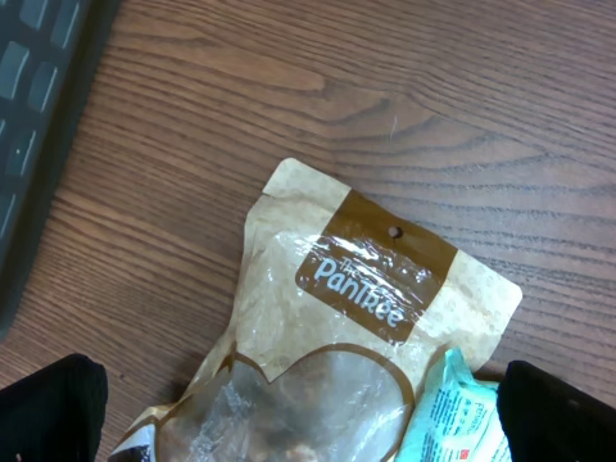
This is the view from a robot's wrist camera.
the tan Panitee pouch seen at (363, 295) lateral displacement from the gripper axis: Right: 3.6 centimeters.
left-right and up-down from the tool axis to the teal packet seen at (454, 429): Right: 7.8 centimeters, down: 10.5 centimeters.
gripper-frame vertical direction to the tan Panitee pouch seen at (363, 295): Down.
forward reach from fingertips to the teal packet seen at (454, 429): 7.0 centimeters.
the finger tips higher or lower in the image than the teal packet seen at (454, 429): Higher.
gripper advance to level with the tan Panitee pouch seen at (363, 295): 11.4 centimeters.
